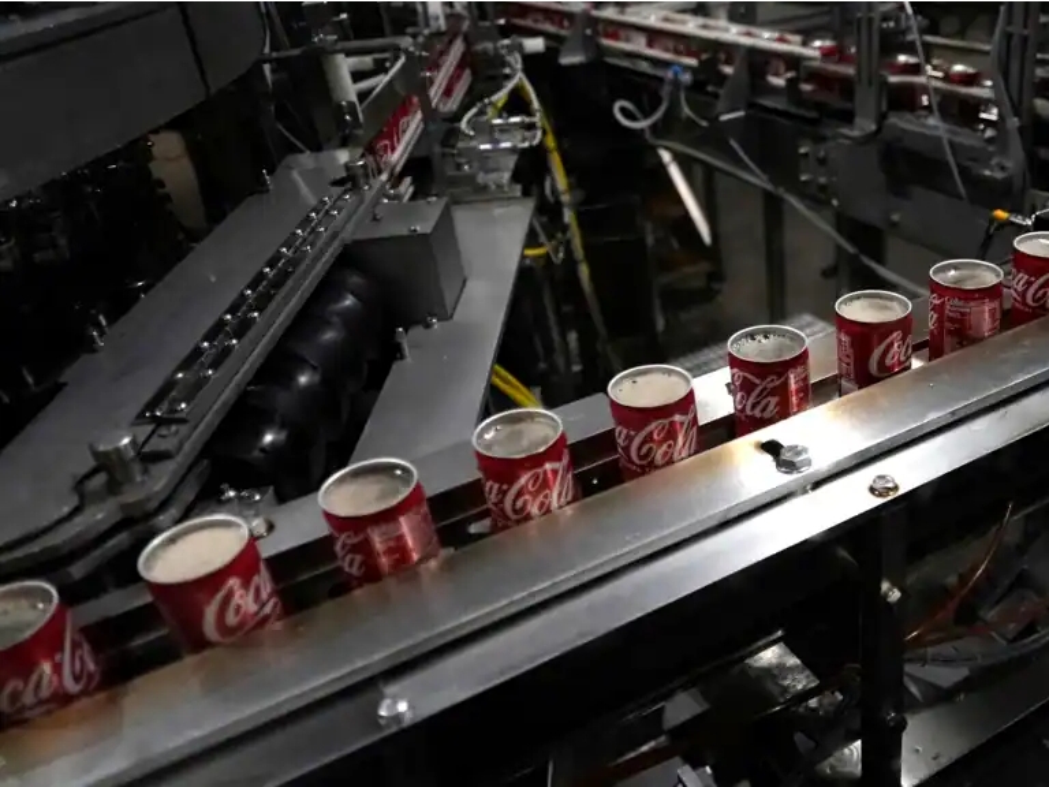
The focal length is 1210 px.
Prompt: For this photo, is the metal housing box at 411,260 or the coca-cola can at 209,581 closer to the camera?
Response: The coca-cola can is closest.

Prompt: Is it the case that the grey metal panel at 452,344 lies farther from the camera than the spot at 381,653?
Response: yes

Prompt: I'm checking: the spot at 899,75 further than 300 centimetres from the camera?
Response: no

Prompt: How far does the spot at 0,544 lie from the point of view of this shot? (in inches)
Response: Approximately 30.9 inches.

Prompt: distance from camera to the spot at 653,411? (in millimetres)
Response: It's roughly 807 millimetres from the lens.

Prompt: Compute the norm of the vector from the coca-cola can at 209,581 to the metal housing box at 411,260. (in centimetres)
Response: Estimated: 55.7 centimetres.

